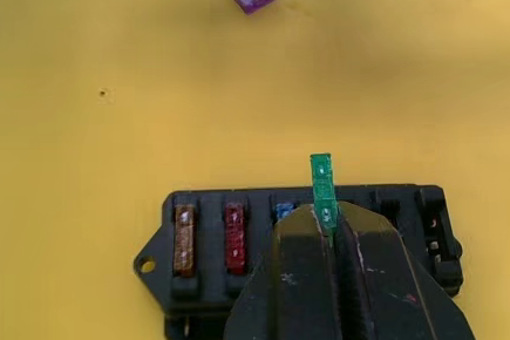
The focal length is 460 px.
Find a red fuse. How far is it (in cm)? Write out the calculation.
Location: (233, 210)
Endpoints: (234, 203), (236, 273)
Size in the image = √((236 - 234)² + (273 - 203)²) = 70 px
Real size ≈ 2.0 cm
Depth = focal length × real size / size in the image = 460 × 2.0 / 70 = 13.1 cm
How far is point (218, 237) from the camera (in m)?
0.132
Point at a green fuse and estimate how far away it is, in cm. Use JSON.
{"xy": [325, 203], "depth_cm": 9.3}
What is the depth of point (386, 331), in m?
0.061
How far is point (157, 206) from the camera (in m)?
0.160
